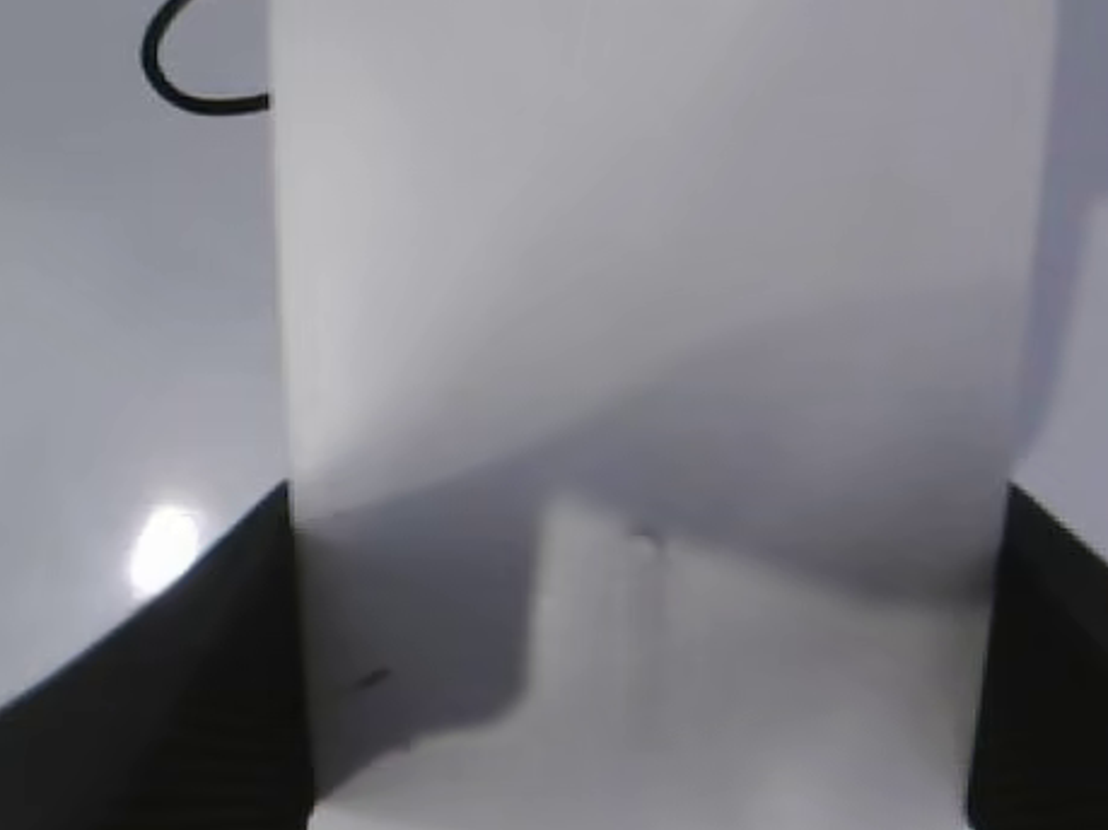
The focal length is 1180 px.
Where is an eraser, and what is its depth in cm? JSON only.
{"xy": [655, 247], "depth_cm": 9.3}
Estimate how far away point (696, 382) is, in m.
0.096
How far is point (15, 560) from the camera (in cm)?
19.1
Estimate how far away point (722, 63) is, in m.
0.090
